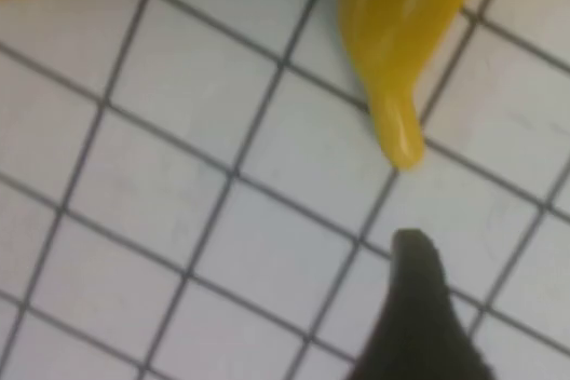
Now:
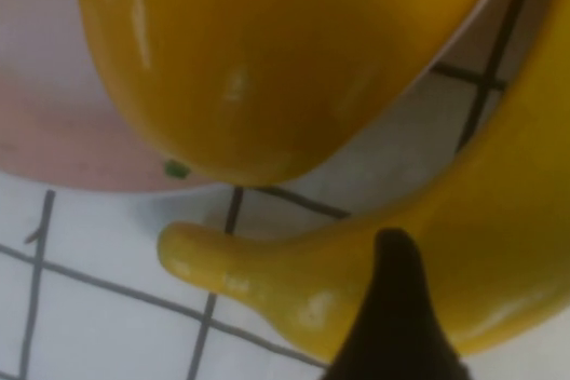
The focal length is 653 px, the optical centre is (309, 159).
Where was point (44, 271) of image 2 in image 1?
out of view
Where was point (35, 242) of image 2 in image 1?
out of view
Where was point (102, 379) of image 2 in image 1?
out of view
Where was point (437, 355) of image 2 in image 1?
on the gripper
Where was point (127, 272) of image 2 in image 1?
out of view
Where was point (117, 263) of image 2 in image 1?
out of view
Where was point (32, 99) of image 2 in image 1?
out of view
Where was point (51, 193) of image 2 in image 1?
out of view
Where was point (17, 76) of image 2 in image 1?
out of view
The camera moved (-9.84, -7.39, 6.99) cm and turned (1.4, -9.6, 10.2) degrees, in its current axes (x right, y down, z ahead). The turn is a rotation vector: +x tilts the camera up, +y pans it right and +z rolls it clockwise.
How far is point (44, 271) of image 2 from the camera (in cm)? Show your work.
In image 1: out of view, so can't triangulate
Depth ≈ 18.8 cm
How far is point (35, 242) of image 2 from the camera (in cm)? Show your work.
In image 1: out of view, so can't triangulate
Depth ≈ 18.6 cm
